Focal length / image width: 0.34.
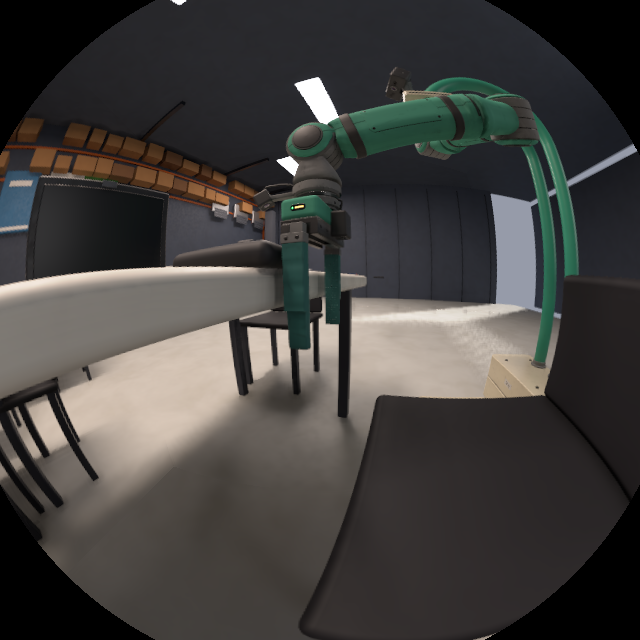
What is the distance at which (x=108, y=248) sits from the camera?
0.366 m

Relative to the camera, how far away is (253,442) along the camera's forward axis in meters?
0.877

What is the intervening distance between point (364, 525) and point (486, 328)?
3845 millimetres

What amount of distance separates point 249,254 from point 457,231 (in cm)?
879.1

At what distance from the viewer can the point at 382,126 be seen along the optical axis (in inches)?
7.84

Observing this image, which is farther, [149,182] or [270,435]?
[149,182]

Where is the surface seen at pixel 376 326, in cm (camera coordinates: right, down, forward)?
(87.2, 10.0, 326.9)

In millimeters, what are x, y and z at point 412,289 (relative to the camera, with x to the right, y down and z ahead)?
(3446, -1136, 7527)

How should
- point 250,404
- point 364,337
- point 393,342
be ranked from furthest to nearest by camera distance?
point 364,337 > point 393,342 > point 250,404

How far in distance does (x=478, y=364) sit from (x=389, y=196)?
25.028 ft

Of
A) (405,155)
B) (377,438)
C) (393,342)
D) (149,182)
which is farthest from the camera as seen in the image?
(405,155)

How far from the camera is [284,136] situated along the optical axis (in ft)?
13.329

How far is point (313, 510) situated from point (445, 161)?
7819 mm

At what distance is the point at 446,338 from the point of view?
8.098 ft

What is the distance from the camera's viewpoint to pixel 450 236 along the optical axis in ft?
21.796

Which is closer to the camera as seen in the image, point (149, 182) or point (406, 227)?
point (149, 182)

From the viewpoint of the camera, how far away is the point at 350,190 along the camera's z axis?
7.524 m

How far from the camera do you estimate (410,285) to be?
7.526 meters

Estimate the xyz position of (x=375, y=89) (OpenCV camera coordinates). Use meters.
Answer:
(1.048, -4.354, 2.317)

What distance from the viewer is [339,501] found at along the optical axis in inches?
22.25

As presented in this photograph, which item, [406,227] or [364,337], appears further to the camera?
[406,227]

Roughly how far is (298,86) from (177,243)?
4756mm

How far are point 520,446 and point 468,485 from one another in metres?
0.143
